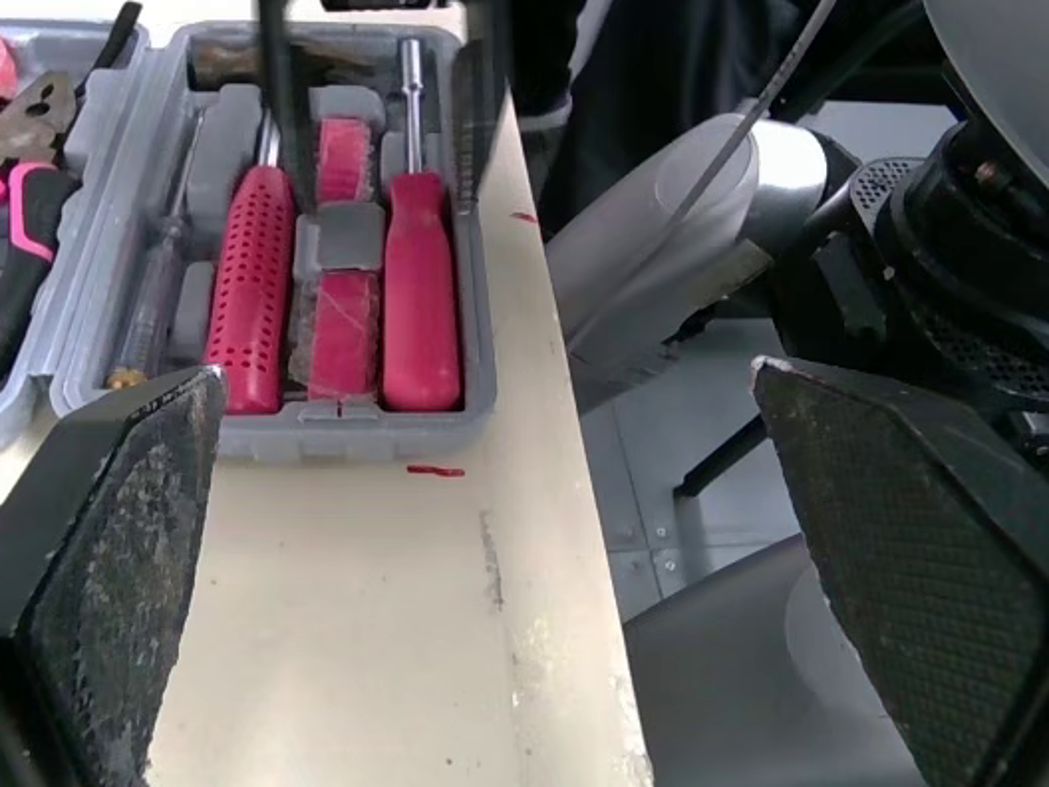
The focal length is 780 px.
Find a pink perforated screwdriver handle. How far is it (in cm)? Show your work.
Location: (251, 291)
Edge pixels: (215, 287), (286, 293)
Size in the image = √((286 - 215)² + (293 - 287)²) = 71 px
Physical size ≈ 2.1 cm
Depth = focal length · physical size / size in the image = 780 · 2.1 / 71 = 23.1 cm
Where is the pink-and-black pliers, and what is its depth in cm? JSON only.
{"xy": [12, 171], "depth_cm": 25.1}
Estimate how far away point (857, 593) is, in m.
0.080
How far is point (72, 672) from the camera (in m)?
0.060
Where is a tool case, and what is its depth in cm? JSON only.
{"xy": [142, 116], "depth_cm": 27.7}
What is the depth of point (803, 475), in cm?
9.2
